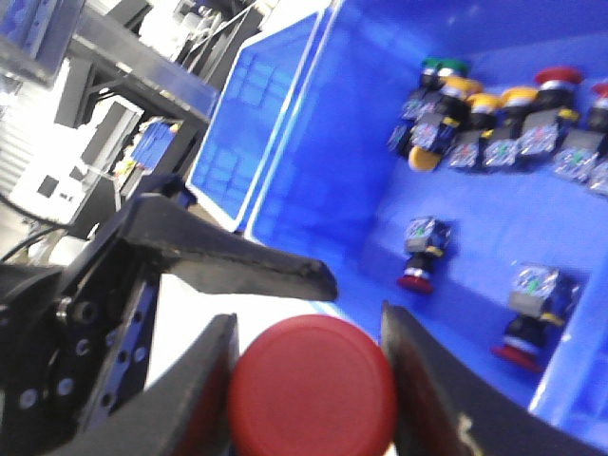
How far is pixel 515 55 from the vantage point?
0.475 metres

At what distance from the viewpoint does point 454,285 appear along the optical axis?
17.43 inches

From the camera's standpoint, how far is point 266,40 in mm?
806

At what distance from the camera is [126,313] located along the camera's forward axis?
0.181 metres

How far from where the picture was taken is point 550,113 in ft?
1.249

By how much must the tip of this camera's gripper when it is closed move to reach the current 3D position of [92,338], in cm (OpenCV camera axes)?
(-7.9, 1.2, 5.3)

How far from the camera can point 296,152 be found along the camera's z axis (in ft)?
1.806

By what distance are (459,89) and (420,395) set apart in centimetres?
45.4

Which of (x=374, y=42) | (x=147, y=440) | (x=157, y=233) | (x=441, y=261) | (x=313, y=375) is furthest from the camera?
(x=374, y=42)

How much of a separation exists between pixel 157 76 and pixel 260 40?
28.4 centimetres

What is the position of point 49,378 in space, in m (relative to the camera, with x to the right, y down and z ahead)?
(-0.087, 0.054, 0.158)

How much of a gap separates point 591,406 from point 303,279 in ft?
0.400

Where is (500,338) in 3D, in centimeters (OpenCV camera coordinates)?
(15.6, 9.8, 38.1)

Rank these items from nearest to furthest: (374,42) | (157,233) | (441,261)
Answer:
(157,233) < (441,261) < (374,42)

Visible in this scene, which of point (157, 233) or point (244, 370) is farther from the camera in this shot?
point (157, 233)

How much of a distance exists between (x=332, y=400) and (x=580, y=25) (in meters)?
0.441

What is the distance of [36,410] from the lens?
5.98 inches

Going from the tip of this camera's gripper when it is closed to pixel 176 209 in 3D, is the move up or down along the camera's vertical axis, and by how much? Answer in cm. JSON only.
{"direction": "up", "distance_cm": 3.5}

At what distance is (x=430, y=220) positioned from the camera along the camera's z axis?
0.466 m

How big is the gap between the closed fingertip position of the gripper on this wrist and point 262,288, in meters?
0.061

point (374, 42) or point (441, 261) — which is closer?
point (441, 261)

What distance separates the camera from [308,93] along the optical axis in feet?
1.779

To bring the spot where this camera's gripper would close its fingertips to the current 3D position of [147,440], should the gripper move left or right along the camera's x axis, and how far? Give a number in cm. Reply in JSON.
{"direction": "left", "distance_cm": 2.3}

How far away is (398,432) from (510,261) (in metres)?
0.331

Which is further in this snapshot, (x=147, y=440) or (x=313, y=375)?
(x=313, y=375)

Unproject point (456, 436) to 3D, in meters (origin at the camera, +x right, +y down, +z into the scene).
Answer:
(0.021, 0.031, 0.066)

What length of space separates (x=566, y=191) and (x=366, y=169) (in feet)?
0.835
